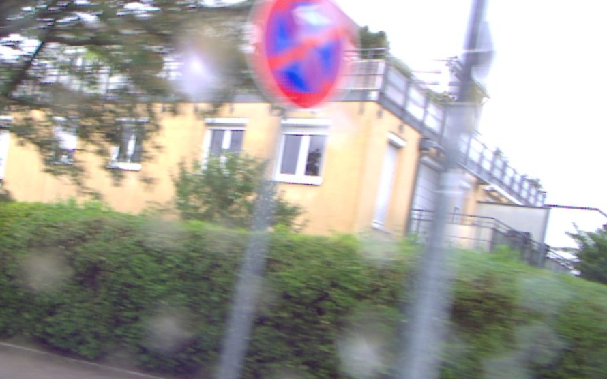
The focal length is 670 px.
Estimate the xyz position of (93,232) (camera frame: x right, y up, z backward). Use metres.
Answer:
(-3.26, -0.62, -10.13)

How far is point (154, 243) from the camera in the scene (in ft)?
31.8

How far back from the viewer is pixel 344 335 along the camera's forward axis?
8832 mm

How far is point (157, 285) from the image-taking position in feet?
30.8

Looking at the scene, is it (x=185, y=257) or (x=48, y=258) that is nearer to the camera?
(x=185, y=257)

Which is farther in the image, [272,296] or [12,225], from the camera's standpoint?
[12,225]

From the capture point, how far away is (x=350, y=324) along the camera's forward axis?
28.9 feet

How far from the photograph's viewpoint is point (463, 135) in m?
3.00

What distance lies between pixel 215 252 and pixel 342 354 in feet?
7.22

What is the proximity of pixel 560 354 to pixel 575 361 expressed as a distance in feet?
0.65

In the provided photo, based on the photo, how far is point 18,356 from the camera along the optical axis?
9.69m

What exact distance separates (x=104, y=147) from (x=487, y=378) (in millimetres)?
5643

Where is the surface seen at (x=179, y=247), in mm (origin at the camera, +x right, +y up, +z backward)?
(-1794, -793, -9542)

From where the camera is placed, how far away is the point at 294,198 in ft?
52.7

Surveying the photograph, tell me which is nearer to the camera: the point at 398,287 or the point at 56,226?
the point at 398,287

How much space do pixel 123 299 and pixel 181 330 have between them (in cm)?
112

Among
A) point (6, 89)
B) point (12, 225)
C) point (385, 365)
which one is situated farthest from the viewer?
point (12, 225)

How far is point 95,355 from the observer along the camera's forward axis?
9949 mm

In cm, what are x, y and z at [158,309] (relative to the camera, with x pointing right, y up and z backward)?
(-206, -163, -929)

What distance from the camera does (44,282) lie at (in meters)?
10.2

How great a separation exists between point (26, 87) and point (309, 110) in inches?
90.4

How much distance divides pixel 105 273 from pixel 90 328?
0.93m

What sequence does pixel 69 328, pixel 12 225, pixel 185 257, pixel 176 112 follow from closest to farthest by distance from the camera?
1. pixel 176 112
2. pixel 185 257
3. pixel 69 328
4. pixel 12 225
